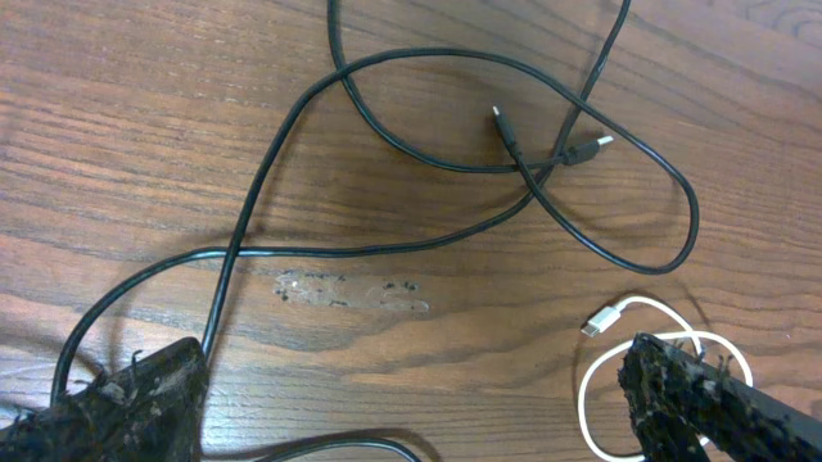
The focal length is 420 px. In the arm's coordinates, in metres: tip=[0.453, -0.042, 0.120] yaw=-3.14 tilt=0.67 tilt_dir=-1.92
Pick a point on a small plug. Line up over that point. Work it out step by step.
Small plug: pixel (581, 153)
Spot straight below the gripper: (343, 342)
Offset right in the image ≈ 0.139 m
Offset up in the image ≈ 0.113 m
Image right, in the arm's axes = (cos(yaw), sin(yaw)) = (cos(-3.14), sin(-3.14)) = (-1.000, -0.002)
Image up, in the arm's axes = (-sin(yaw), cos(yaw)) = (0.002, -1.000)
Move = offset right · image right + offset up · image up = 0.139 · (-1.000, -0.002) + 0.113 · (0.002, -1.000) = (-0.139, -0.113) m
Target = tip + move = (0.453, -0.042) + (-0.139, -0.113) = (0.314, -0.155) m
Length of the move = √((-0.139)² + (-0.113)²) = 0.179 m
Lined up before moving (within 0.02 m)? 0.179 ≥ 0.02, so no
